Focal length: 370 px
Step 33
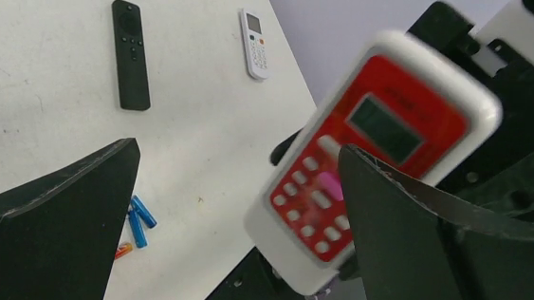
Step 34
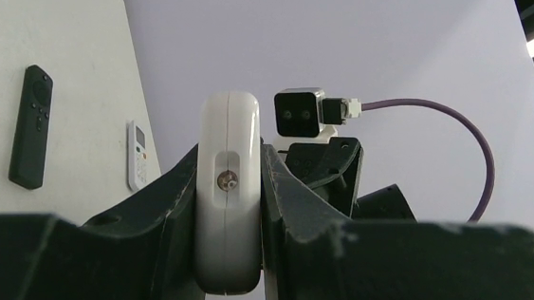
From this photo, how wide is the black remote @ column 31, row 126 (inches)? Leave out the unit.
1.4
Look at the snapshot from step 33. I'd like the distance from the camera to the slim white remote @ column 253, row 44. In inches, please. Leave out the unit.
27.2
